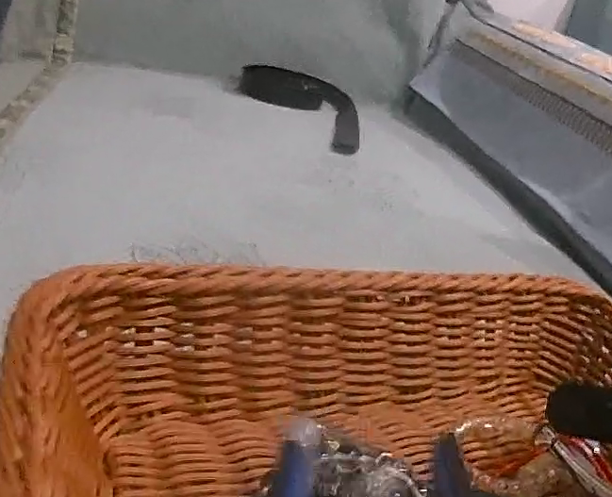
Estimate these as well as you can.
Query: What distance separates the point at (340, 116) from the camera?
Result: 0.835 m
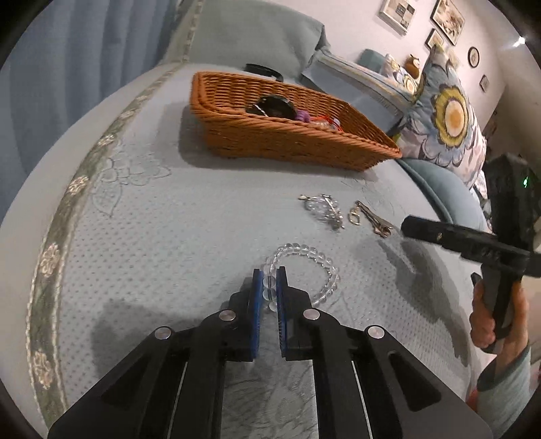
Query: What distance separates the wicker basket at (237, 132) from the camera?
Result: 0.175 m
